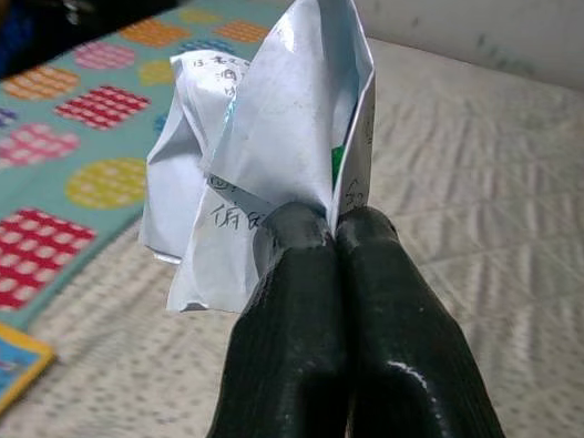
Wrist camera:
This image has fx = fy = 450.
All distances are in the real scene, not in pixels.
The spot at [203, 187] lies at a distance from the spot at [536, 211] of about 73.2 centimetres.
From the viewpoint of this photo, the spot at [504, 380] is 48.2 centimetres away.
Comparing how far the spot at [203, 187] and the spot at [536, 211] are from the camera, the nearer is the spot at [203, 187].
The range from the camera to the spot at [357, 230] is 8.9 centimetres.
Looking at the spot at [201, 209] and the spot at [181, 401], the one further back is the spot at [181, 401].
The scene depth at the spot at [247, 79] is 11.2 centimetres.
